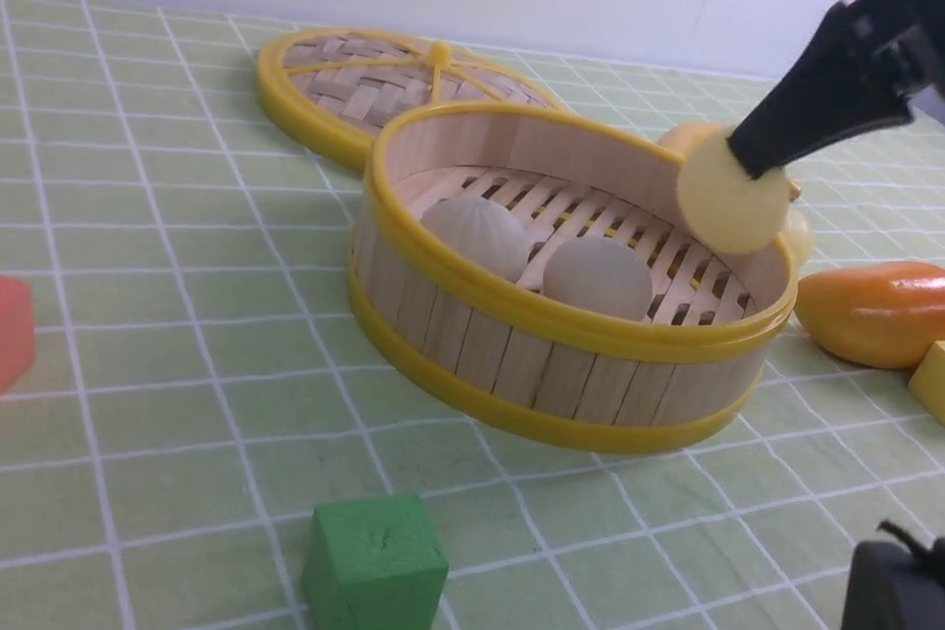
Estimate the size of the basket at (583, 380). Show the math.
True span ≈ 19.1 cm
Opposite edges: (361, 211), (764, 349)
Span in pixels = √((764 − 361)² + (349 − 211)²) = 426 px
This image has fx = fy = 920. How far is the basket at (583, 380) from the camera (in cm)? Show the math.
Depth = focal length × true span ÷ span in pixels = 920 × 19.1 ÷ 426 = 41.2 cm
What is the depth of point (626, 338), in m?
0.365
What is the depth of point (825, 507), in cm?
41.6
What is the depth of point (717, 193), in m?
0.440
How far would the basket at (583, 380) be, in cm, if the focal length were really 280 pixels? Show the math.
Depth = focal length × true span ÷ span in pixels = 280 × 19.1 ÷ 426 = 12.6 cm
